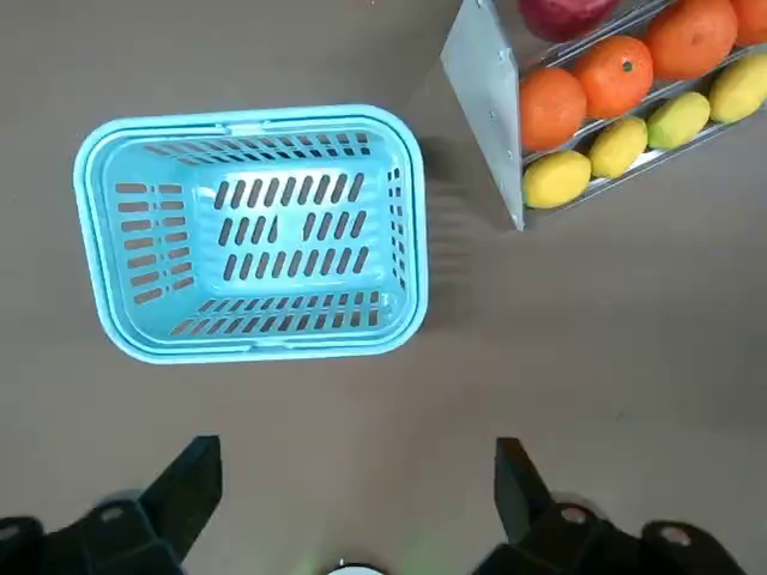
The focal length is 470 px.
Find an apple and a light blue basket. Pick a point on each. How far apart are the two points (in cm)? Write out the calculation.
Apple: pixel (555, 20), depth ≈ 33.8 cm
Light blue basket: pixel (252, 236), depth ≈ 61.0 cm
Difference in the image plane ≈ 32.5 cm
Depth difference = 61.0 − 33.8 = 27.2 cm
Distance = √(difference in the image plane² + depth difference²) = √(32.5² + 27.2²) = 42.4 cm
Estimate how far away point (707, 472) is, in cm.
67.6
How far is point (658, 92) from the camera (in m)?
0.542
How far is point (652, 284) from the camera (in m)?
0.620
